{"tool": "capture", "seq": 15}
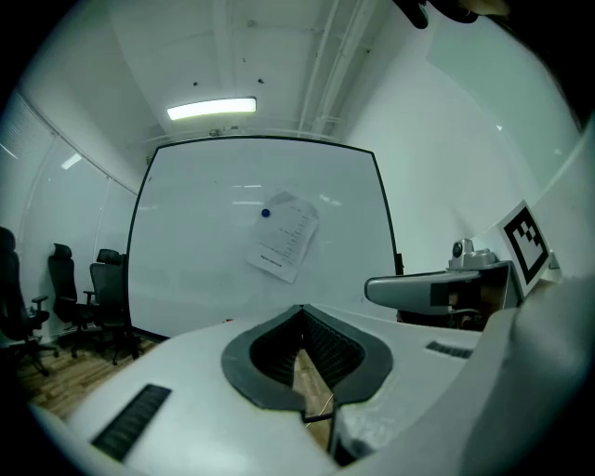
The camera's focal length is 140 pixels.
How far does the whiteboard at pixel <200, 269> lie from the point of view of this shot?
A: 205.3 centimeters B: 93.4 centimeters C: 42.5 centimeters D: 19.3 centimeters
C
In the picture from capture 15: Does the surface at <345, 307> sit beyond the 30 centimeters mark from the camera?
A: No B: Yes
B
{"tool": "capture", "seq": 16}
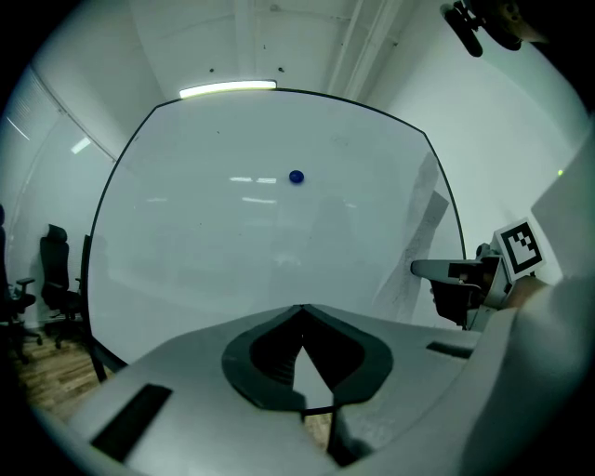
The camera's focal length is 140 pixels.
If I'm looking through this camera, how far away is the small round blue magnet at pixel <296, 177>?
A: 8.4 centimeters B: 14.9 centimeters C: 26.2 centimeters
C
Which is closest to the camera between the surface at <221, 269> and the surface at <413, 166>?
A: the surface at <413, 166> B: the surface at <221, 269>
B
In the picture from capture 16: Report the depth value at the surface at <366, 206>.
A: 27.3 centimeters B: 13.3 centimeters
A
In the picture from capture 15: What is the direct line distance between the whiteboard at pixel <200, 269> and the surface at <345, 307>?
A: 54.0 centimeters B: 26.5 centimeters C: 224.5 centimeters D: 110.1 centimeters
A
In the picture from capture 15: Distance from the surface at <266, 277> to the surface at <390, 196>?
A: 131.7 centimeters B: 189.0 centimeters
A
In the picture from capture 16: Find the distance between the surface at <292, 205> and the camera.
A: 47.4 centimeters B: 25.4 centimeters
B
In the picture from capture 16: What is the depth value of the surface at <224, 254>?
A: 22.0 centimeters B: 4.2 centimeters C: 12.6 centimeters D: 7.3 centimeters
A
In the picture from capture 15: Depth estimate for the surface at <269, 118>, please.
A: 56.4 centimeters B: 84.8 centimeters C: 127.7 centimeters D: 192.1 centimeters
D
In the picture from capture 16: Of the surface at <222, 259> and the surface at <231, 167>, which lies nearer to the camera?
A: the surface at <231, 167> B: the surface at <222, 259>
B
